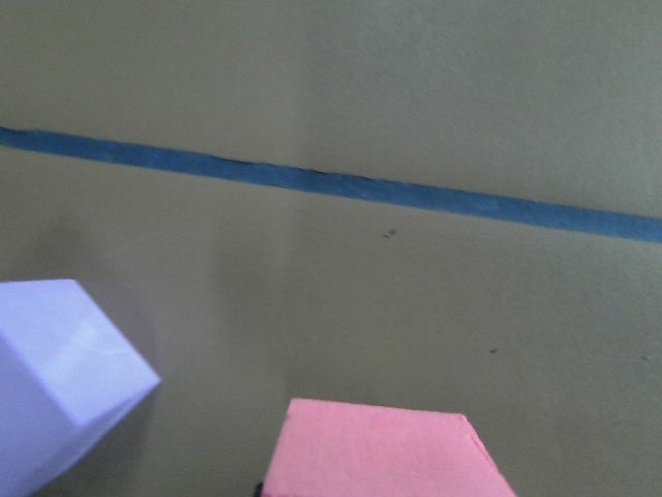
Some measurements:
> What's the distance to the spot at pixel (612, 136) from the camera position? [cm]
19.9 centimetres.
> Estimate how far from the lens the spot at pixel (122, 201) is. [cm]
21.5 centimetres.
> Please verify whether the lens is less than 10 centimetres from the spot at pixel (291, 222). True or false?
False.
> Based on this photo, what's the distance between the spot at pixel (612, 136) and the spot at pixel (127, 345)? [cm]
22.6 centimetres.
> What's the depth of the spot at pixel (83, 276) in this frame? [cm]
21.5 centimetres.
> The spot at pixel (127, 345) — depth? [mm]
210 millimetres.
